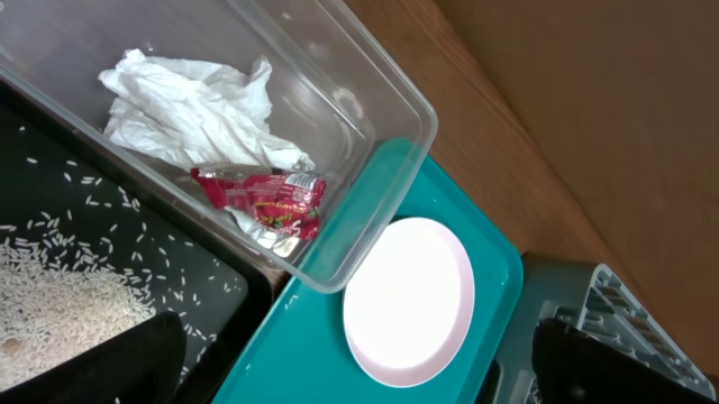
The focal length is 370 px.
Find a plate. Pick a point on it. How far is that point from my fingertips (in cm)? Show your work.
Where the fingertips would meet: at (358, 332), depth: about 9.5 cm
Plate: at (408, 309), depth: about 42.4 cm
Ahead = object depth - fingertip depth = 42.4 - 9.5 = 32.9 cm
Right of the fingertips: about 5.5 cm
Down from the fingertips: about 8.9 cm
Total distance = sqrt(ahead^2 + right^2 + down^2) = sqrt(32.9^2 + 5.5^2 + 8.9^2) = 34.5 cm
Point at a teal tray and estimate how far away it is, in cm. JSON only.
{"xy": [296, 366], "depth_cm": 35.3}
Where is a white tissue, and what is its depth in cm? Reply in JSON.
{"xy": [191, 108], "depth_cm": 27.0}
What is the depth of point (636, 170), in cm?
50.7
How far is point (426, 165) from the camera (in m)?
0.439
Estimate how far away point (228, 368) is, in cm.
30.9
